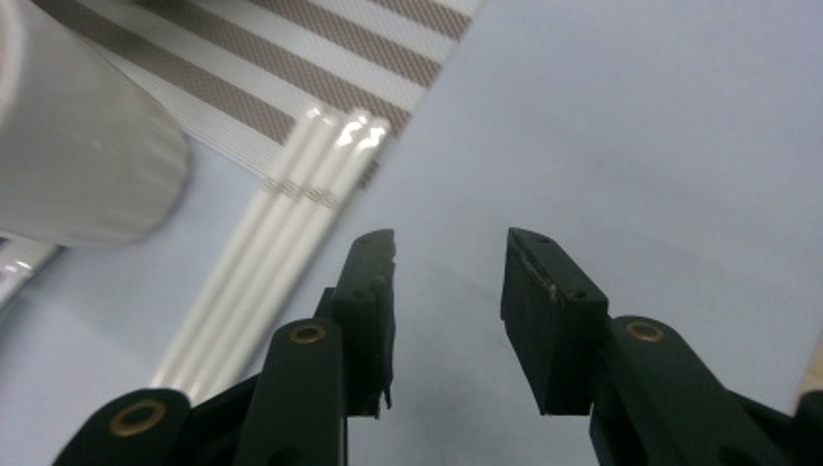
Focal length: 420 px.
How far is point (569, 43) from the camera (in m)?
0.159
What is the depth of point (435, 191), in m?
0.151
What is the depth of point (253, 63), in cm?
16.6
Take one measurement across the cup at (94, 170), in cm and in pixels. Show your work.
Real size ~ 6.1 cm
Edge pixels: (94, 51), (94, 245)
Size in the image = 245 - 51 = 194 px
